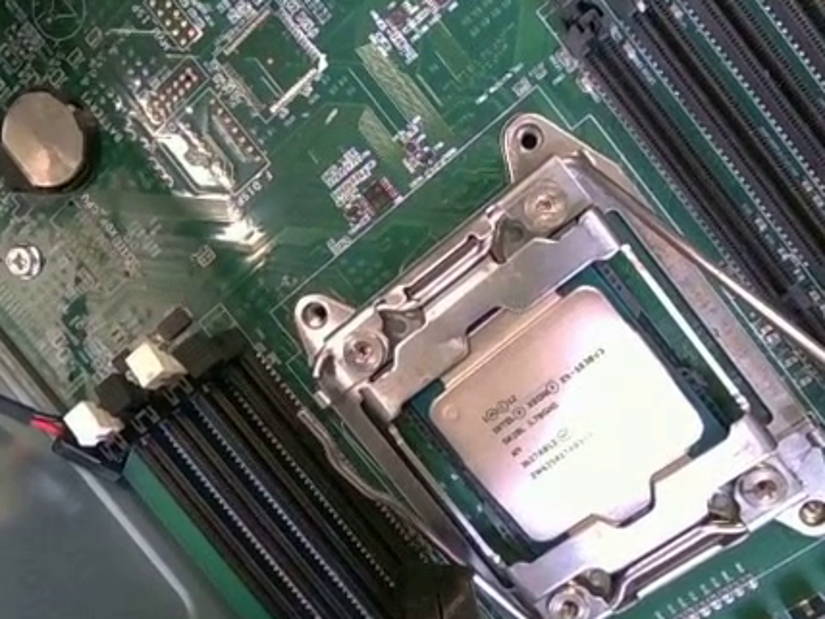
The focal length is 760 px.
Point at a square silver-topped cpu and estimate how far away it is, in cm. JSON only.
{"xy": [563, 417], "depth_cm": 14.8}
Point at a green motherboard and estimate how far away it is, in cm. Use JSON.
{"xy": [299, 112], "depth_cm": 15.4}
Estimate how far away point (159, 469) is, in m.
0.172
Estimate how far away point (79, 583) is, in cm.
15.8
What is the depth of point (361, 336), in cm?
15.4
